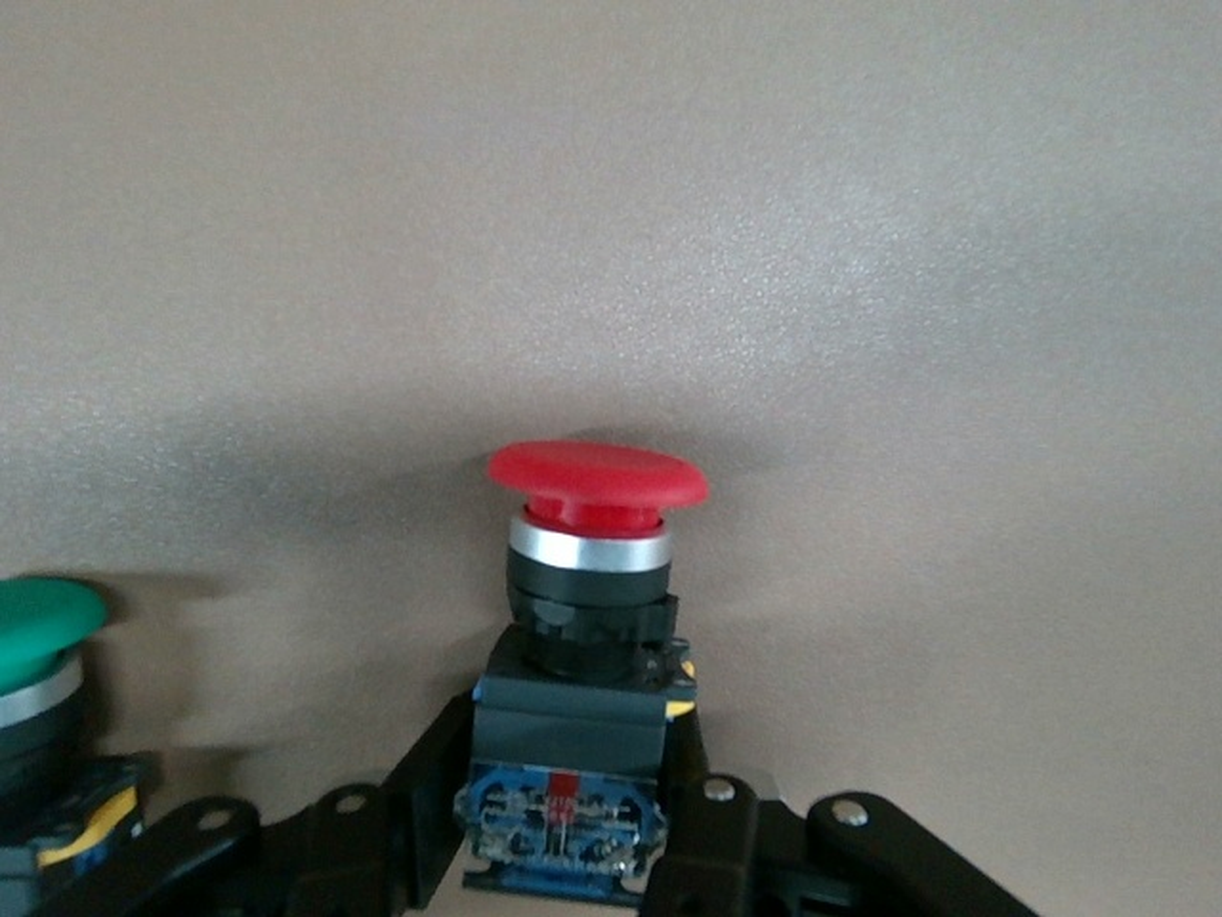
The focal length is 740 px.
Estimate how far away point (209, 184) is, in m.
0.14
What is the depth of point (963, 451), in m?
0.15
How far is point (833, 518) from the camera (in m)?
0.15
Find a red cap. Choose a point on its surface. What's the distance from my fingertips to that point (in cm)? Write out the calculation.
Where the fingertips would meet: pixel (566, 730), depth: about 16.4 cm
Red cap: pixel (587, 488), depth: about 12.4 cm
Forward = object depth - fingertip depth = 12.4 - 16.4 = -4.0 cm
Right of the fingertips: about 0.6 cm
Down from the fingertips: about -5.5 cm
Total distance = sqrt(forward^2 + right^2 + down^2) = sqrt((-4.0)^2 + 0.6^2 + (-5.5)^2) = 6.8 cm
